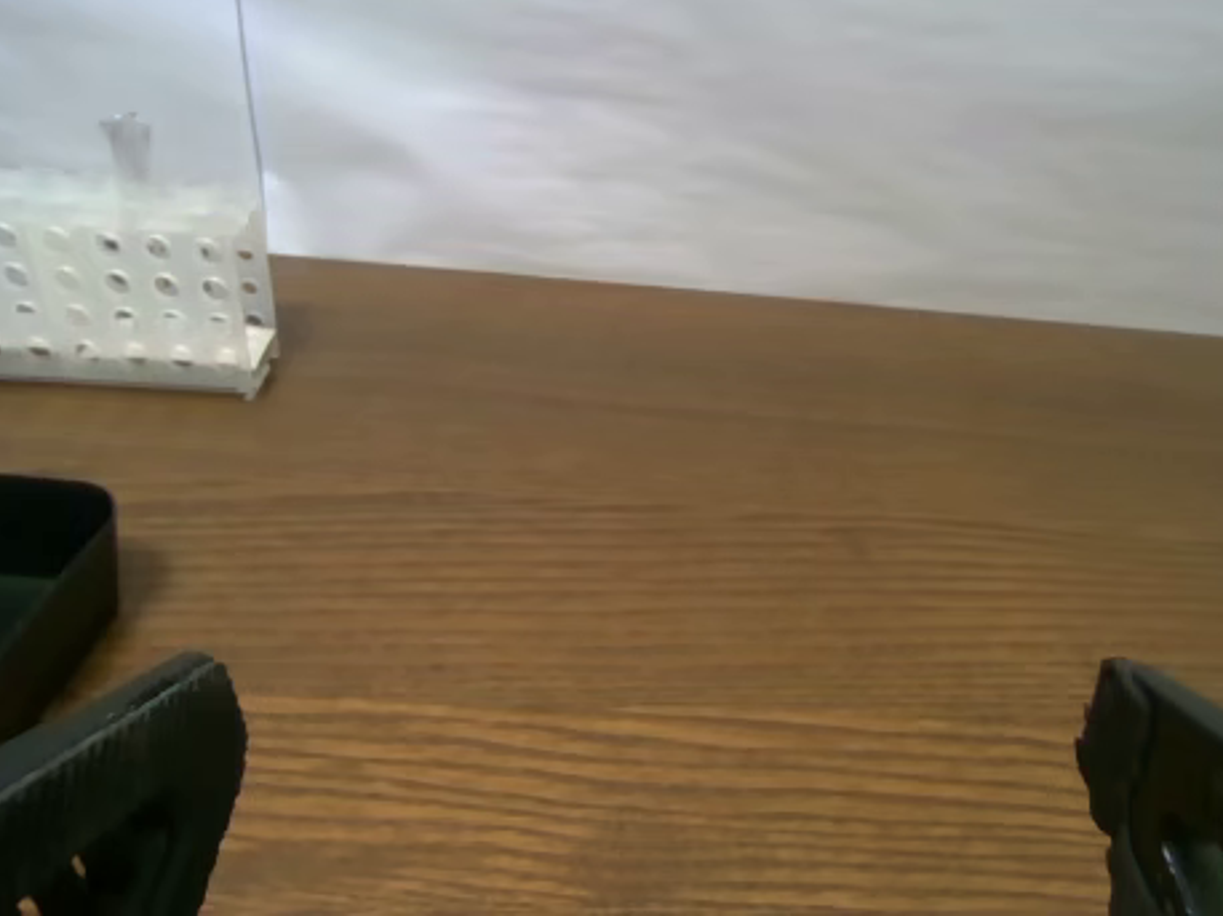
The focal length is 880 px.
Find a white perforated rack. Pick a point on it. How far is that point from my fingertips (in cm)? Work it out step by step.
Where the fingertips would meet: pixel (667, 702), depth ~ 9.8 cm
White perforated rack: pixel (17, 276), depth ~ 41.0 cm
Ahead = object depth - fingertip depth = 41.0 - 9.8 = 31.2 cm
Right of the fingertips ~ -30.7 cm
Down from the fingertips ~ -10.8 cm
Straight-line distance = sqrt(ahead**2 + right**2 + down**2) = sqrt(31.2**2 + (-30.7)**2 + (-10.8)**2) = 45.1 cm
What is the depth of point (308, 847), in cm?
25.3
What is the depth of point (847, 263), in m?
0.63
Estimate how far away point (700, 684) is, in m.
0.32
